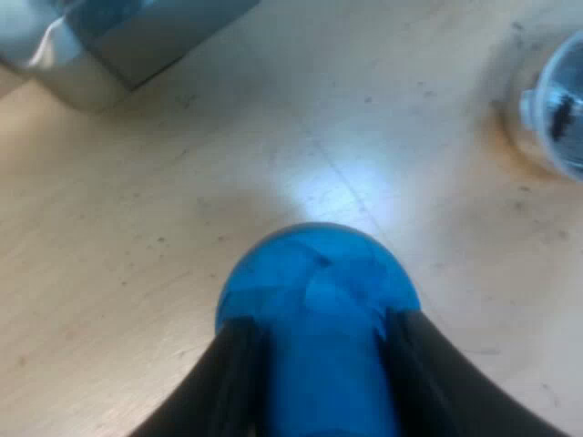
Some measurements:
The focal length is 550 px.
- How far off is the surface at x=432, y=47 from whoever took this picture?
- 22.2 centimetres
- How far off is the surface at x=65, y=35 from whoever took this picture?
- 15.6 centimetres
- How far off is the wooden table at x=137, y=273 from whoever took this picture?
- 21.7 centimetres
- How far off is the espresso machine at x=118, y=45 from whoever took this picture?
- 16.7 centimetres
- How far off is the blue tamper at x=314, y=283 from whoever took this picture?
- 10.8 centimetres
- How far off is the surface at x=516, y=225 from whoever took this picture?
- 23.3 centimetres
